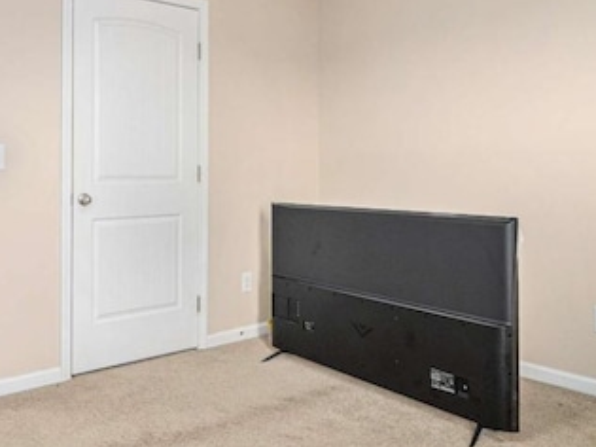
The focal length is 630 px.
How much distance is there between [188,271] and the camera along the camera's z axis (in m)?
3.58

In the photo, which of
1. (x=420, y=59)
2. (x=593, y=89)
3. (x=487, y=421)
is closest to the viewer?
(x=487, y=421)

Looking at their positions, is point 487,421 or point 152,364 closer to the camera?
point 487,421

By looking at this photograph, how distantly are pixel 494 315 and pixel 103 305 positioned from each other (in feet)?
6.14

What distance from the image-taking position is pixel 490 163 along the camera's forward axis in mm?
3467

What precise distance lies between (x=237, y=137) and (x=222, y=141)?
0.12m

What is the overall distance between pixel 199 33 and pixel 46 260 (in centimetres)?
156

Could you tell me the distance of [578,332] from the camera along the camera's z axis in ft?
10.6

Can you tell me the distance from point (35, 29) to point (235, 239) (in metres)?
1.68

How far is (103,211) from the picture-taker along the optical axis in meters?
3.17

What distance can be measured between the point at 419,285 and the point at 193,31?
188 centimetres

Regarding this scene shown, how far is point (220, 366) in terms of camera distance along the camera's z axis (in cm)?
336

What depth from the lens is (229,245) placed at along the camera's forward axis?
12.5 ft

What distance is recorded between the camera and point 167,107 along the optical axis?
3408mm

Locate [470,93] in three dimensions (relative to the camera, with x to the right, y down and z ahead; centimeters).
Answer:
(89, -70, 353)

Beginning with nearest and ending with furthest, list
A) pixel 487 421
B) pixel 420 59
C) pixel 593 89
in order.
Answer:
1. pixel 487 421
2. pixel 593 89
3. pixel 420 59

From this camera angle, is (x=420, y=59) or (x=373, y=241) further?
(x=420, y=59)

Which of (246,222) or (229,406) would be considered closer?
(229,406)

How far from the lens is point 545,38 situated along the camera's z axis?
3239 mm

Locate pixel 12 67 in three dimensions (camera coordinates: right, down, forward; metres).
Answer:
(-1.34, -0.74, 2.76)

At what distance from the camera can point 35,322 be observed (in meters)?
2.91

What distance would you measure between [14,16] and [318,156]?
2.19 m

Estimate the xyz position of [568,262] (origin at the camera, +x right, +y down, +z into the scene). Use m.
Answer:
(1.25, 0.18, 3.23)
